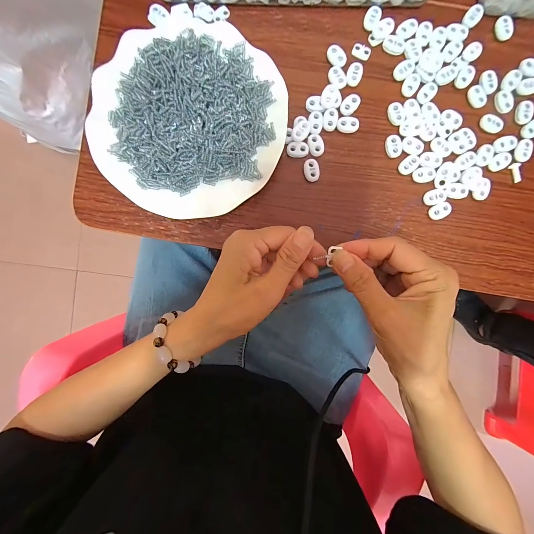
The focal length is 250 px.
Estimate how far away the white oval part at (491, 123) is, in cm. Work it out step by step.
Endpoints: (478, 123), (504, 123)
True size ≈ 2.6 cm
Size in pixels = 504 - 478 = 26 px
Depth = focal length * true size / size in pixels = 250 * 2.6 / 26 = 25.0 cm
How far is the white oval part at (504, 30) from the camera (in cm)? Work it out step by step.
Endpoints: (504, 15), (504, 41)
True size ≈ 2.7 cm
Size in pixels = 41 - 15 = 26 px
Depth = focal length * true size / size in pixels = 250 * 2.7 / 26 = 26.0 cm
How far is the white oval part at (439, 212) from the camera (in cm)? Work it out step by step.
Endpoints: (428, 216), (451, 206)
True size ≈ 2.6 cm
Size in pixels = sqrt((451 - 428)^2 + (216 - 206)^2) = 25 px
Depth = focal length * true size / size in pixels = 250 * 2.6 / 25 = 26.0 cm
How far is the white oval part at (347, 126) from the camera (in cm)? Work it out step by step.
Endpoints: (336, 125), (359, 125)
True size ≈ 2.4 cm
Size in pixels = 359 - 336 = 23 px
Depth = focal length * true size / size in pixels = 250 * 2.4 / 23 = 26.1 cm
